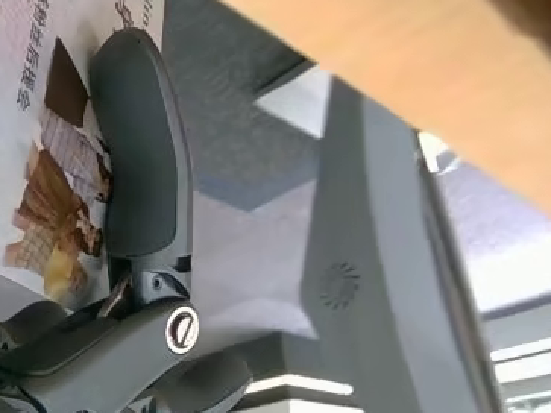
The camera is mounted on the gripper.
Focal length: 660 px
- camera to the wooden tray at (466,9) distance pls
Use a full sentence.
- In this image, the depth of the wooden tray at (466,9) is roughly 0.32 metres.
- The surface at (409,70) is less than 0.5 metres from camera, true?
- yep
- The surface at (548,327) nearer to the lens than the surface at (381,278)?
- nope
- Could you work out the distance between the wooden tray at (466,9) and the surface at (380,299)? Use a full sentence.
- The actual distance between the wooden tray at (466,9) and the surface at (380,299) is close to 0.94 metres.
